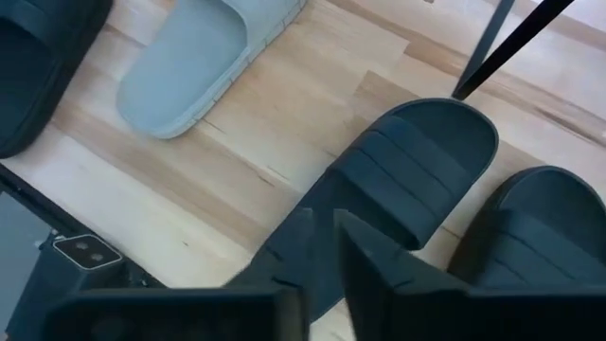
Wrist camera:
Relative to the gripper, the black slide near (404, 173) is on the right.
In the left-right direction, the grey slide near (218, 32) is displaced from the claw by 91 mm left.
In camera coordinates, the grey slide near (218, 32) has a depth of 292 mm.
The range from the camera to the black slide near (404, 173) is 224 mm.
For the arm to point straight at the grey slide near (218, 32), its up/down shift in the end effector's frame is 76 mm up.
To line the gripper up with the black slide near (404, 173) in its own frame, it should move 64 mm right and 25 mm down.
